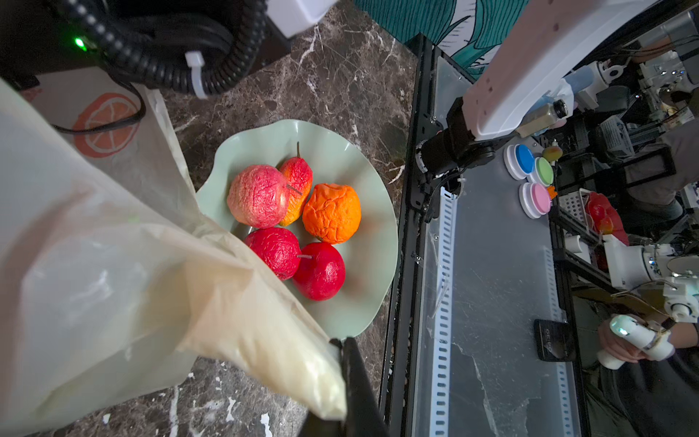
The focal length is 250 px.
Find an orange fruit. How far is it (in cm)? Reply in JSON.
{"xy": [333, 208], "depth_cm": 26.8}
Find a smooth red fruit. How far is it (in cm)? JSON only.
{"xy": [319, 278], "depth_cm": 25.1}
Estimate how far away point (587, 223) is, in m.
0.859
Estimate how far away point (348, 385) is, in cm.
6.9
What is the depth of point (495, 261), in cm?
50.0
